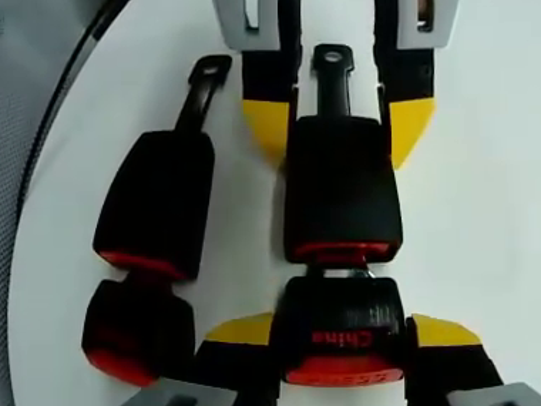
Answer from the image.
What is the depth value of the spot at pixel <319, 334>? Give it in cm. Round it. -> 11 centimetres.
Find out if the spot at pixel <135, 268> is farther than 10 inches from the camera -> No.
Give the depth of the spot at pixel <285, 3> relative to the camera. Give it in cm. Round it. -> 10 centimetres.
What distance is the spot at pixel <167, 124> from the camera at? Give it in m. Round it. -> 0.20 metres.
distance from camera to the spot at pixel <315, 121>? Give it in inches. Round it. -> 6 inches.
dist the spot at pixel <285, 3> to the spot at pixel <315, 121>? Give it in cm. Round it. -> 7 centimetres.
